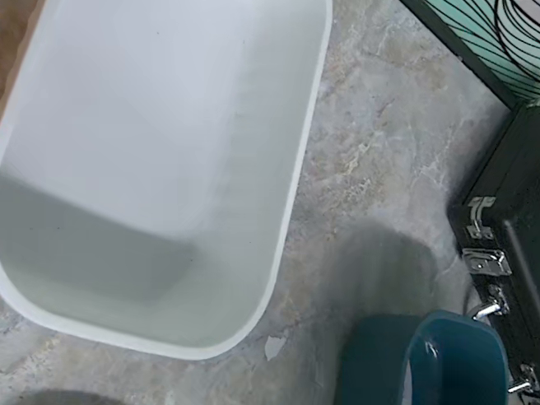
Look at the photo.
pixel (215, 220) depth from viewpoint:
0.352 m
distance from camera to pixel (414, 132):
0.516 m
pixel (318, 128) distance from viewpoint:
0.429 m
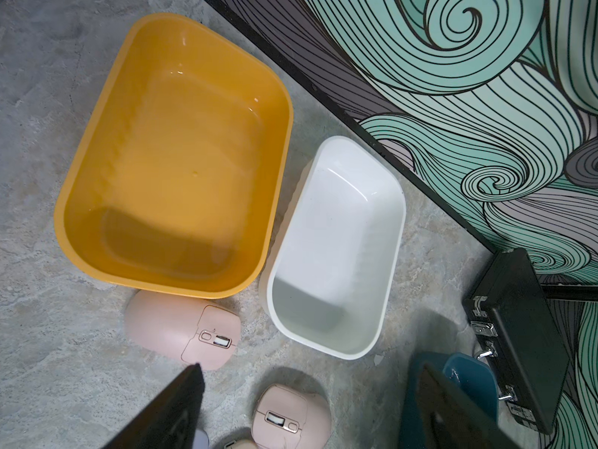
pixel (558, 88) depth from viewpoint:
0.312 m
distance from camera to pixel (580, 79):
0.296 m
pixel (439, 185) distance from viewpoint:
0.525 m
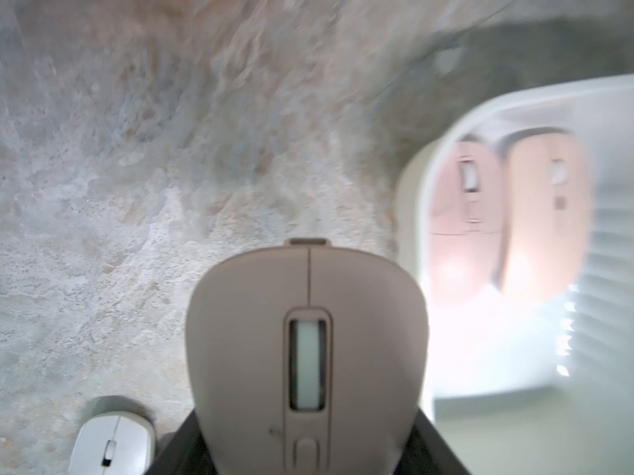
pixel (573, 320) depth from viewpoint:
0.226 m
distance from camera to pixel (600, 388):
0.242 m
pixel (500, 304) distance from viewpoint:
0.218 m
